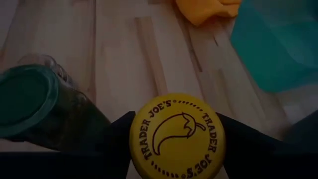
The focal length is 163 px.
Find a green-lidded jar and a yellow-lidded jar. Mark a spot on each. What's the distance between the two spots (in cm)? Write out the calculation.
Green-lidded jar: pixel (25, 99), depth ≈ 8.9 cm
Yellow-lidded jar: pixel (177, 135), depth ≈ 7.6 cm
Difference in the image plane ≈ 8.5 cm
Depth difference = 8.9 − 7.6 = 1.3 cm
Total distance = √(difference in the image plane² + depth difference²) = √(8.5² + 1.3²) = 8.6 cm
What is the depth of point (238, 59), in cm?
23.6
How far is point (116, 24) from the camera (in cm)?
26.4
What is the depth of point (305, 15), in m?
0.277
